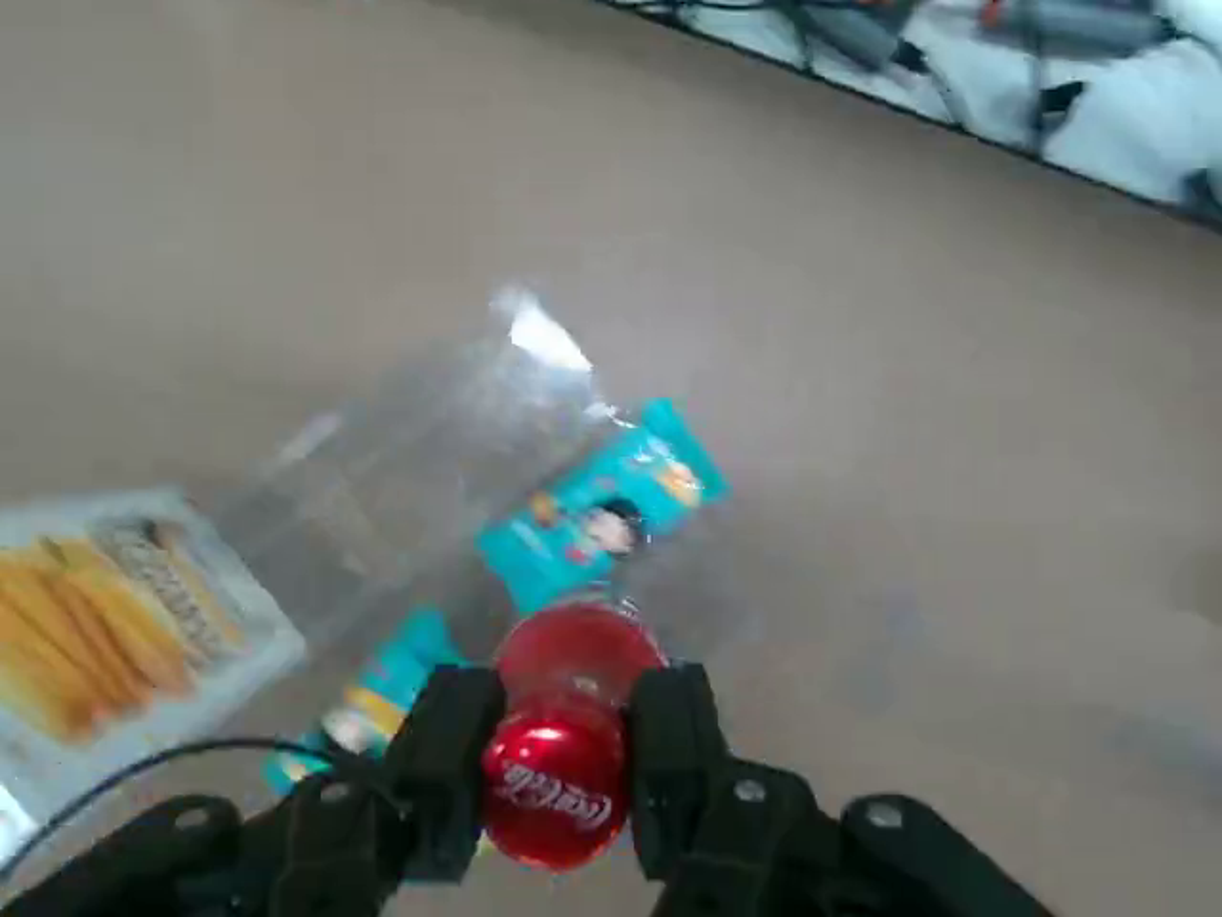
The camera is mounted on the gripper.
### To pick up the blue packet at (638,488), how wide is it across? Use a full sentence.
A gripper closing on the blue packet at (638,488) needs an opening of about 0.050 m.

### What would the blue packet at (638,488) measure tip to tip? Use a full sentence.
Tip to tip, the blue packet at (638,488) measures about 0.120 m.

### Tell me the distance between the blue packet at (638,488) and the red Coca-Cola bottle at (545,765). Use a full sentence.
Going straight from the blue packet at (638,488) to the red Coca-Cola bottle at (545,765) covers 0.250 m.

